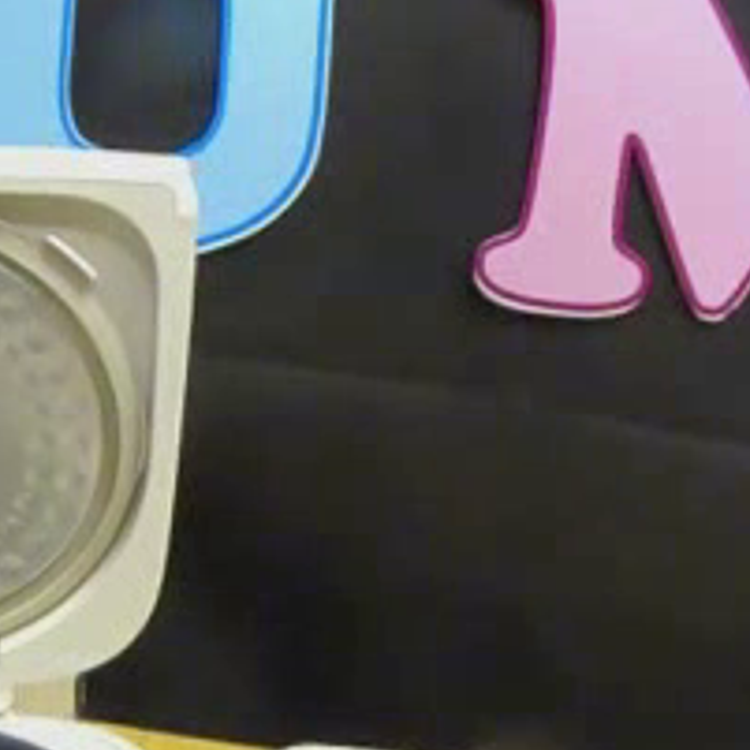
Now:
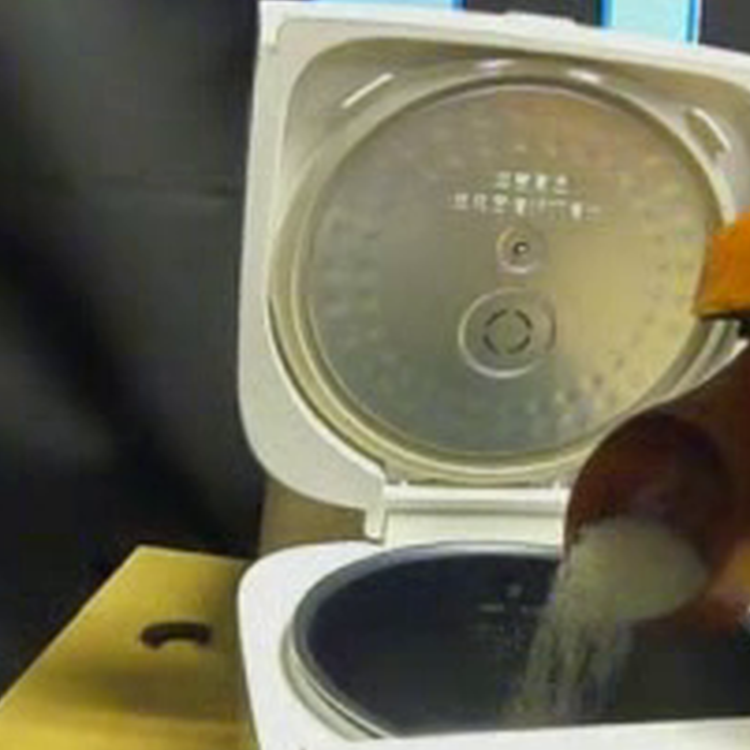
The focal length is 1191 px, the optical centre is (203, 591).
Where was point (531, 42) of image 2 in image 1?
out of view
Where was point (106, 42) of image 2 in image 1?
out of view
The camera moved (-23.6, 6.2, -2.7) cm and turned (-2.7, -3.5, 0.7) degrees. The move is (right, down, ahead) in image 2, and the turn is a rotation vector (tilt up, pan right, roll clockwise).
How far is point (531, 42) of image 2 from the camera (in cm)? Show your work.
Match in image 1: out of view, so can't triangulate
Estimated depth ~ 40.6 cm
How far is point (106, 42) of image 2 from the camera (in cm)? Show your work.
Match in image 1: out of view, so can't triangulate
Estimated depth ~ 79.3 cm
